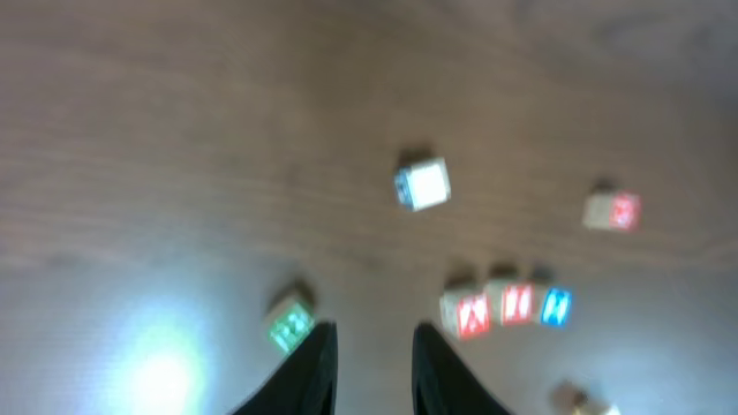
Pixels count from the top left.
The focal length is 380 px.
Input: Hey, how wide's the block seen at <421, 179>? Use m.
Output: 0.044 meters
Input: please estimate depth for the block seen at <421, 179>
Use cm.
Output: It's roughly 29.4 centimeters from the lens.
